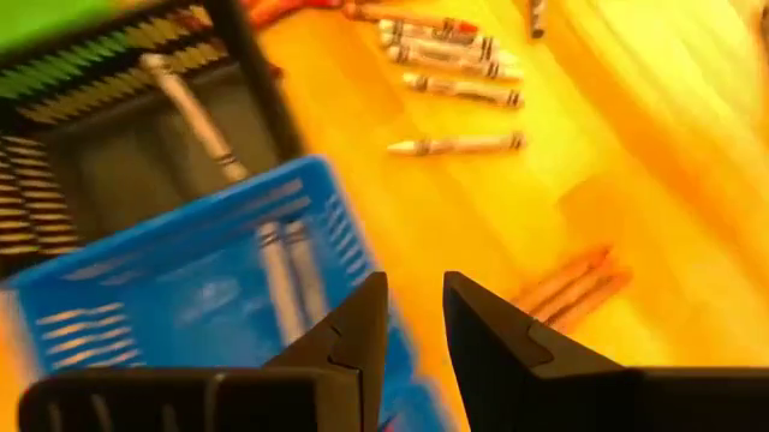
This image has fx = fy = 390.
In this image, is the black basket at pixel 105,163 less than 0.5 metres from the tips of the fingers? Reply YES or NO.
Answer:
YES
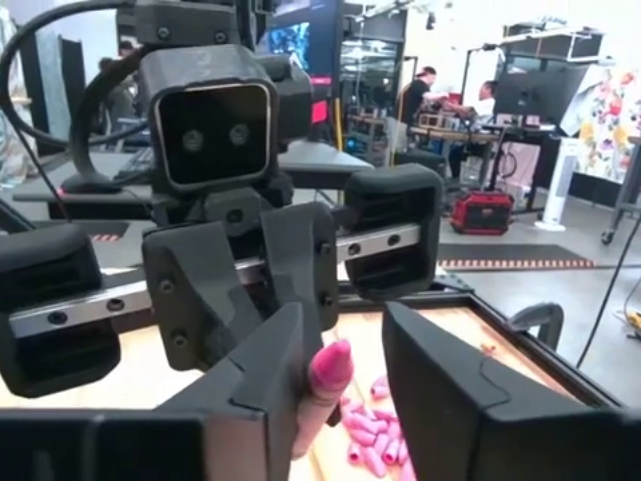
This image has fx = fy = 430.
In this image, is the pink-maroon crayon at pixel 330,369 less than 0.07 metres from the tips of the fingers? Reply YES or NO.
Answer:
YES
